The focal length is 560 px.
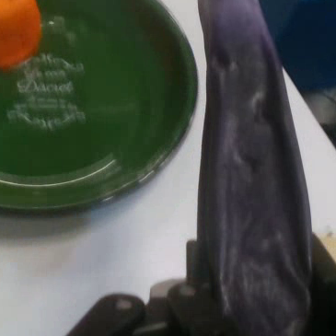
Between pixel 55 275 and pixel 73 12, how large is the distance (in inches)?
8.24

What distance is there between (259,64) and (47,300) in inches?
8.80

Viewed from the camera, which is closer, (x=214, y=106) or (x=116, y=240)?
(x=214, y=106)

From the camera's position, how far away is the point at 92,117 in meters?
0.40

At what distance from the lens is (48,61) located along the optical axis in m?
0.41

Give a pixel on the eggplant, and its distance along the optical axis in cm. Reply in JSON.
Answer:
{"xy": [253, 183], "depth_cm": 16.6}

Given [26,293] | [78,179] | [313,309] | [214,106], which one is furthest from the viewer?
[78,179]

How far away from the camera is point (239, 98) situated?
174mm

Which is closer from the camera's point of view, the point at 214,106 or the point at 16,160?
the point at 214,106

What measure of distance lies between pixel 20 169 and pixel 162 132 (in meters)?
0.10

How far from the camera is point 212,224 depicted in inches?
6.38

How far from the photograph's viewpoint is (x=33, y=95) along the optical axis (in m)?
0.40

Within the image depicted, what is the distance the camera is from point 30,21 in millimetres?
386

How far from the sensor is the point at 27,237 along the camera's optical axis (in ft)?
1.16

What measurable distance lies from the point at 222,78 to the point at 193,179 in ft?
0.75

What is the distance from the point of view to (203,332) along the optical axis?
0.365ft

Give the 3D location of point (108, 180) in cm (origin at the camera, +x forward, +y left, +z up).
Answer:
(37.2, 4.0, -0.9)

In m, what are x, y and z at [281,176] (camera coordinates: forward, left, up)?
(0.167, -0.034, -0.003)
